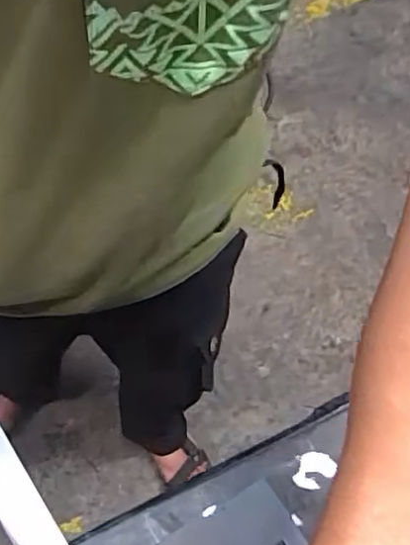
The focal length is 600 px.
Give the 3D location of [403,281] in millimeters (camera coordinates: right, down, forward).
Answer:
(72, 5, 237)

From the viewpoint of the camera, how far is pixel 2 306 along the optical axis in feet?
1.31

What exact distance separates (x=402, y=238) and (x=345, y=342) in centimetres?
120.0

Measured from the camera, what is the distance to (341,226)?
61.36 inches

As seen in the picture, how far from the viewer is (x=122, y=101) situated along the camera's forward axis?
0.854 ft

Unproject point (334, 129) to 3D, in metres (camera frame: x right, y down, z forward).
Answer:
(0.325, -0.363, 1.709)

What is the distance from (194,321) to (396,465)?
56.1 cm

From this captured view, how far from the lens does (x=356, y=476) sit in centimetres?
23.5

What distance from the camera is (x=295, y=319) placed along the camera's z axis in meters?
1.43

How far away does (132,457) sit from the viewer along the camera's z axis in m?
1.25

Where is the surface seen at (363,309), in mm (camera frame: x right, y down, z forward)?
(357, 95, 1460)

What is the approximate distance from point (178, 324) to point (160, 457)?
0.52 meters

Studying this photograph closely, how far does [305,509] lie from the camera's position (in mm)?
394

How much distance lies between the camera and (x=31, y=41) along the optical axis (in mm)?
227

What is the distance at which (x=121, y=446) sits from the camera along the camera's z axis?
4.177 feet
